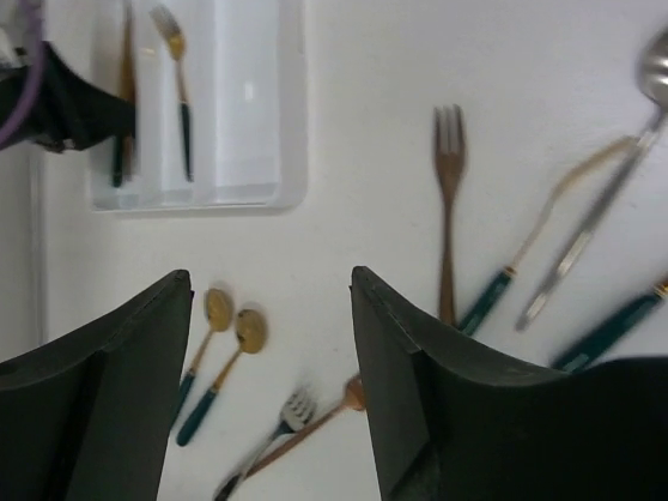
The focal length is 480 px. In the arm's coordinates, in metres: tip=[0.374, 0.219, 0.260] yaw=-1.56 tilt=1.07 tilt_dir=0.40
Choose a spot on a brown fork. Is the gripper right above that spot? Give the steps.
Brown fork: at (448, 118)
Spot straight below the gripper: (466, 261)
Error right in the picture ≈ -0.007 m
Error up in the picture ≈ 0.105 m
Picture right, in the arm's axes = (cos(yaw), sin(yaw)) = (cos(-1.56), sin(-1.56)) = (0.011, -1.000)
Picture up, in the arm's axes = (-sin(yaw), cos(yaw)) = (1.000, 0.011)
Move = error right × picture right + error up × picture up = -0.007 × (0.011, -1.000) + 0.105 × (1.000, 0.011) = (0.105, 0.008) m
Goal = tip + move = (0.374, 0.219) + (0.105, 0.008) = (0.479, 0.227) m
Length of the move = √(0.105² + 0.008²) = 0.105 m
Lined up (within 0.02 m)? 0.105 ≥ 0.02, so no
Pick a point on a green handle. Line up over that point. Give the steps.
Green handle: at (589, 348)
Spot straight below the gripper: (466, 261)
Error right in the picture ≈ 0.074 m
Error up in the picture ≈ -0.054 m
Picture right, in the arm's axes = (cos(yaw), sin(yaw)) = (cos(-1.56), sin(-1.56)) = (0.011, -1.000)
Picture up, in the arm's axes = (-sin(yaw), cos(yaw)) = (1.000, 0.011)
Move = error right × picture right + error up × picture up = 0.074 × (0.011, -1.000) + (-0.054) × (1.000, 0.011) = (-0.053, -0.075) m
Goal = tip + move = (0.374, 0.219) + (-0.053, -0.075) = (0.321, 0.144) m
Length of the move = √((-0.053)² + (-0.075)²) = 0.092 m
Already lined up (within 0.02 m)? 0.092 ≥ 0.02, so no
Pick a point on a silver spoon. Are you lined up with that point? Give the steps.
Silver spoon: at (648, 82)
Spot straight below the gripper: (466, 261)
Error right in the picture ≈ 0.112 m
Error up in the picture ≈ 0.108 m
Picture right, in the arm's axes = (cos(yaw), sin(yaw)) = (cos(-1.56), sin(-1.56)) = (0.011, -1.000)
Picture up, in the arm's axes = (-sin(yaw), cos(yaw)) = (1.000, 0.011)
Move = error right × picture right + error up × picture up = 0.112 × (0.011, -1.000) + 0.108 × (1.000, 0.011) = (0.109, -0.111) m
Goal = tip + move = (0.374, 0.219) + (0.109, -0.111) = (0.483, 0.108) m
Length of the move = √(0.109² + (-0.111)²) = 0.156 m
Lined up (within 0.02 m)? 0.156 ≥ 0.02, so no
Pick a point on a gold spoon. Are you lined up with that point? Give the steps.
Gold spoon: at (251, 324)
Spot straight below the gripper: (466, 261)
Error right in the picture ≈ -0.190 m
Error up in the picture ≈ -0.057 m
Picture right, in the arm's axes = (cos(yaw), sin(yaw)) = (cos(-1.56), sin(-1.56)) = (0.011, -1.000)
Picture up, in the arm's axes = (-sin(yaw), cos(yaw)) = (1.000, 0.011)
Move = error right × picture right + error up × picture up = -0.190 × (0.011, -1.000) + (-0.057) × (1.000, 0.011) = (-0.059, 0.189) m
Goal = tip + move = (0.374, 0.219) + (-0.059, 0.189) = (0.315, 0.408) m
Length of the move = √((-0.059)² + 0.189²) = 0.198 m
Lined up (within 0.02 m)? 0.198 ≥ 0.02, so no
